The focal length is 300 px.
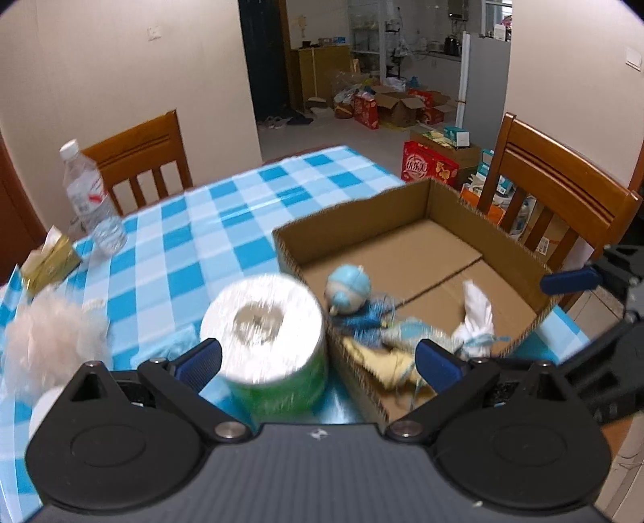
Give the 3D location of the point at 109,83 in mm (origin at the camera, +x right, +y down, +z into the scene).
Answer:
(-1282, -1139, 1228)

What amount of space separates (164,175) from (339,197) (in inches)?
70.97

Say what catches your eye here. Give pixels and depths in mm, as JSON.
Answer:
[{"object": "toilet roll", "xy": [265, 333], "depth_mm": 214}]

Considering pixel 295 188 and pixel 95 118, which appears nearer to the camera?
pixel 295 188

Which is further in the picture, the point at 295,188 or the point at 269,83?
the point at 269,83

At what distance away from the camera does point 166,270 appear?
41.3 centimetres

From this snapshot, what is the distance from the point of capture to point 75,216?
1600 millimetres

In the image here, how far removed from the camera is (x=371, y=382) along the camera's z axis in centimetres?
26.1

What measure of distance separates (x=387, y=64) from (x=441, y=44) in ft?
3.53

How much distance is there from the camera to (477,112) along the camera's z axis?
5.504 feet

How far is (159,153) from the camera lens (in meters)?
0.75

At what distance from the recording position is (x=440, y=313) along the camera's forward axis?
1.032 ft

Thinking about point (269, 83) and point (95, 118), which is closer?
point (95, 118)

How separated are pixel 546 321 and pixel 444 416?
14.09 inches

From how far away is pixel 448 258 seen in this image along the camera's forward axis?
1.208 feet

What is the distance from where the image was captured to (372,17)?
9.040ft

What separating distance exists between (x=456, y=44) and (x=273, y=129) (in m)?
3.01

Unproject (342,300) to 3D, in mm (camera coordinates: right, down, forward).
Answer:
(23, 30, 288)
